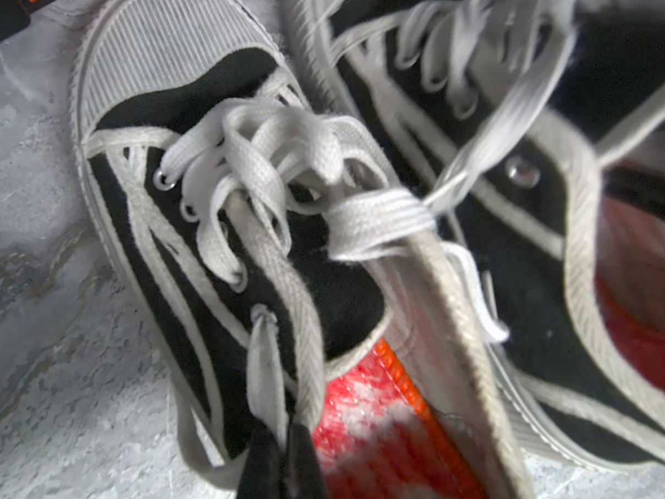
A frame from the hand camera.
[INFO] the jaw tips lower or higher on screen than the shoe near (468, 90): lower
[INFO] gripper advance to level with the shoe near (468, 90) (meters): 0.070
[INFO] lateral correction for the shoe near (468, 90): right
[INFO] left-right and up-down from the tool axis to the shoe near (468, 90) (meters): 0.062 right; 0.074 up
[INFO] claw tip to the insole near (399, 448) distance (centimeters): 4.0
